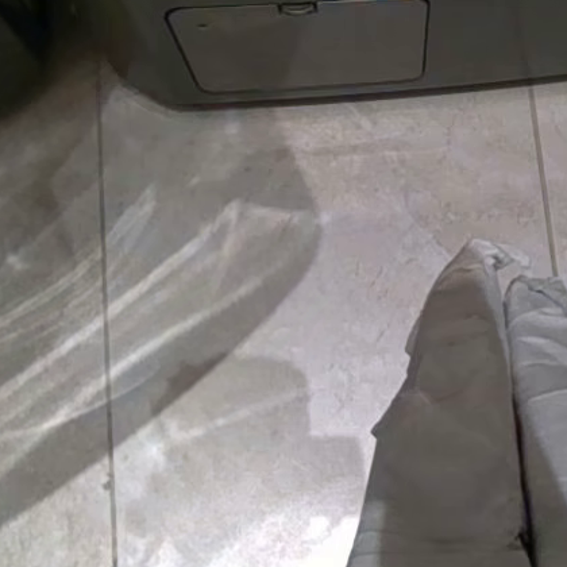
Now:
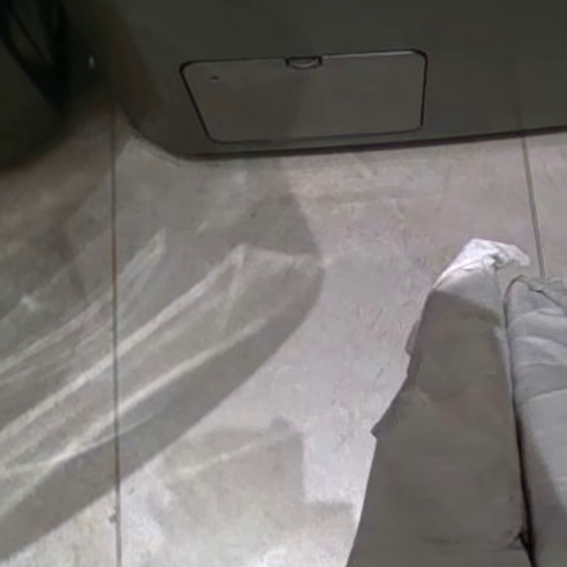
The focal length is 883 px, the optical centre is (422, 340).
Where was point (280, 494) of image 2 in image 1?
[277, 462]
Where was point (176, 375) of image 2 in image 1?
[169, 338]
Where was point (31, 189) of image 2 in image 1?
[14, 142]
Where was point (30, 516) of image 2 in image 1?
[22, 483]
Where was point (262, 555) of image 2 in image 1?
[260, 523]
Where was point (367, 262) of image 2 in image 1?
[367, 219]
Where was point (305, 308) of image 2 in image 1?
[302, 267]
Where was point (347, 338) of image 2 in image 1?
[346, 298]
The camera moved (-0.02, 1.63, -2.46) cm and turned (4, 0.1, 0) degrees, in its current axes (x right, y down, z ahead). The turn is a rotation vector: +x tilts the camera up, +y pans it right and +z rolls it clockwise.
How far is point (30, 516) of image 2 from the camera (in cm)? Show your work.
Match in image 1: (22, 483)
Lens distortion: small
Corrected for the turn = (22, 483) rotated by (-4, -0.1, 0) degrees = (15, 547)
Shift in y = 547 - 516 = 31 px
Pixels from centre = 547 - 340 = 207 px
Depth = (focal length * move down - pixels from centre * move ahead) / shift = (883 * 1.63 - 207 * (-2.46)) / 31 = (1439.29 - (-509.22)) / 31 = 1948.51 / 31 = 62.9 cm
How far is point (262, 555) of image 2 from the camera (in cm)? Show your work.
Match in image 1: (260, 523)
Lens distortion: small
Corrected for the turn = (260, 523) rotated by (-4, -0.1, 0) degrees = (256, 588)
Shift in y = 588 - 555 = 33 px
Pixels from centre = 588 - 340 = 248 px
Depth = (focal length * move down - pixels from centre * move ahead) / shift = (883 * 1.63 - 248 * (-2.46)) / 33 = (1439.29 - (-610.08)) / 33 = 2049.37 / 33 = 62.1 cm
